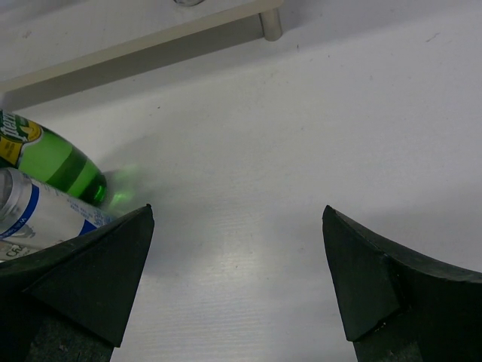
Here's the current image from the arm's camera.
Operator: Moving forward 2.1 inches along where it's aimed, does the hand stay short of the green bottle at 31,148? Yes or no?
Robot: yes
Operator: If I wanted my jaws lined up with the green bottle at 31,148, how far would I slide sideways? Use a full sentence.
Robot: The left-right offset of the green bottle at 31,148 with respect to the end effector is 18.1 centimeters left.
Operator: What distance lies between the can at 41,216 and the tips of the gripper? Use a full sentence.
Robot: Distance from the claw tips to the can at 41,216 is estimated at 16.7 centimeters.
